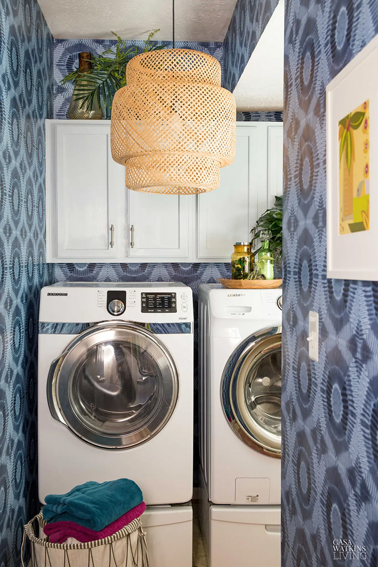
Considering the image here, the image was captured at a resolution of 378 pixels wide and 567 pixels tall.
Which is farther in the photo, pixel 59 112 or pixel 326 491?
pixel 59 112

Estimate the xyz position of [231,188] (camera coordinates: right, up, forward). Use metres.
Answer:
(0.25, 0.55, 2.68)

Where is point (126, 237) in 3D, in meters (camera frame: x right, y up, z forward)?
(-0.36, 0.26, 2.68)

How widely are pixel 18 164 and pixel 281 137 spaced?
1448 millimetres

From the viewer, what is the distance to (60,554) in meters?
1.77

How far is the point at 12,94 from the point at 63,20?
927mm

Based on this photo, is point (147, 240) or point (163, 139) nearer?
point (163, 139)

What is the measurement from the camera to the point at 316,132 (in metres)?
1.09

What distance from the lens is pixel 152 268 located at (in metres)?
2.99

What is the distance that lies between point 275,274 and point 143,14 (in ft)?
5.49

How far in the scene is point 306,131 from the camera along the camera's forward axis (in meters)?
1.16

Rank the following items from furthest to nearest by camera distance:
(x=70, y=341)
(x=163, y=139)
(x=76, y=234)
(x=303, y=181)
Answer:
1. (x=76, y=234)
2. (x=70, y=341)
3. (x=163, y=139)
4. (x=303, y=181)

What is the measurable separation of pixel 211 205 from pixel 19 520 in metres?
1.89

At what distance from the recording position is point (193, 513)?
2.93m

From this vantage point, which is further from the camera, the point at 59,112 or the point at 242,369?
the point at 59,112

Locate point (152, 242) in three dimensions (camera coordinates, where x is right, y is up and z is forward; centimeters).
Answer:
(-21, 24, 269)

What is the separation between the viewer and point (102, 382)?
2.22m

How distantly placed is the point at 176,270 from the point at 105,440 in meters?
1.20

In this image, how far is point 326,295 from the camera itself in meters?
1.03

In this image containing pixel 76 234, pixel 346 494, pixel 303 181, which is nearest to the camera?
pixel 346 494

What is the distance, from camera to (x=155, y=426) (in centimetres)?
219

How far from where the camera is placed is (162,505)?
2229mm

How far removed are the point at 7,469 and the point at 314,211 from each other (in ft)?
5.64
